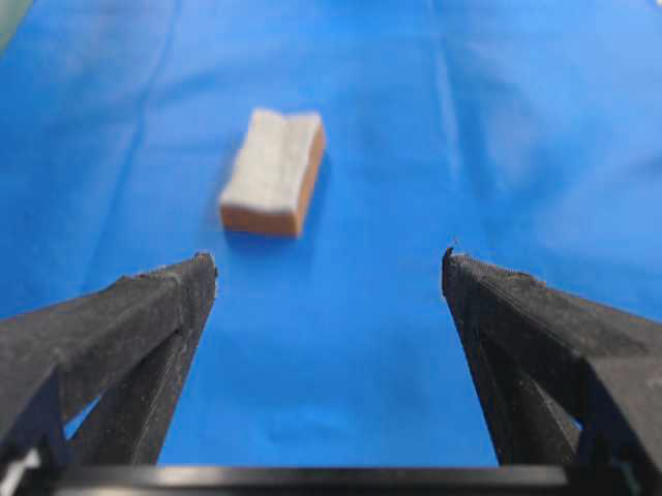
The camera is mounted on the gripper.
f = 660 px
[request] I need to know which of the spot at x=611, y=195 and the spot at x=274, y=75 is farther from the camera.
[reply] spot at x=274, y=75
[request] What's the length of the vector from the spot at x=274, y=75 to the spot at x=480, y=311? [cm] Just the number.
[reply] 50.4
[request] Relative to the camera, is the spot at x=337, y=32 nearer than the spot at x=480, y=311? True or false?
[reply] False.
[request] Report the depth value at the spot at x=287, y=300. [cm] Just the number.
[reply] 43.5
